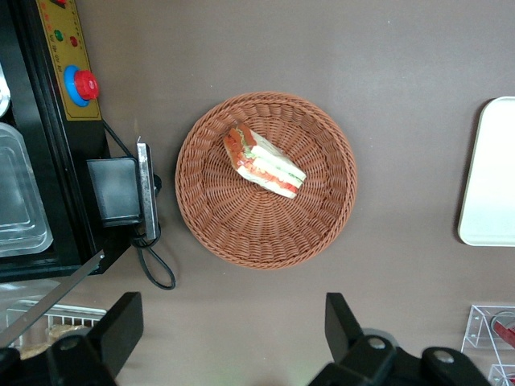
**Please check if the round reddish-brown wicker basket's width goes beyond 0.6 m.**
no

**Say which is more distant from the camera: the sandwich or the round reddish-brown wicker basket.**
the round reddish-brown wicker basket

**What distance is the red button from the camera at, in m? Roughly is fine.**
0.44 m

